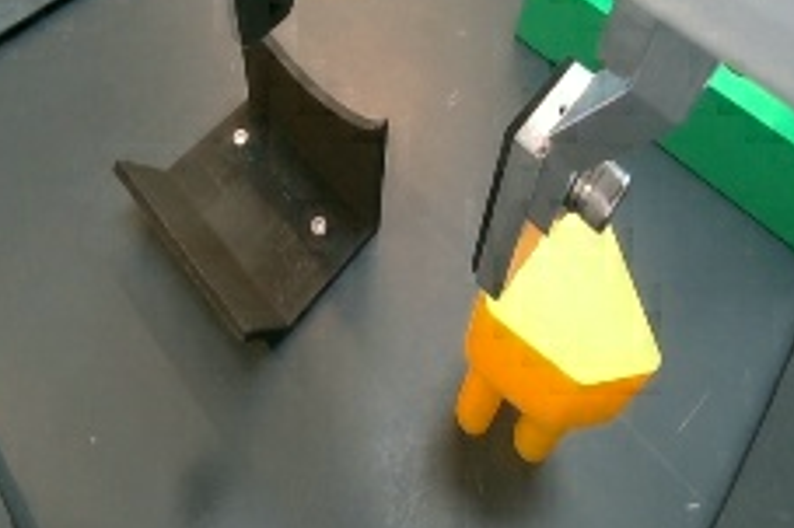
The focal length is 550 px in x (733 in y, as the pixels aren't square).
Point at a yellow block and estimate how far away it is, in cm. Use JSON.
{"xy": [568, 340], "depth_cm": 20.3}
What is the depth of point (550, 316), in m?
0.207
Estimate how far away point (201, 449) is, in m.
0.285
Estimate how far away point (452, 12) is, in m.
0.435
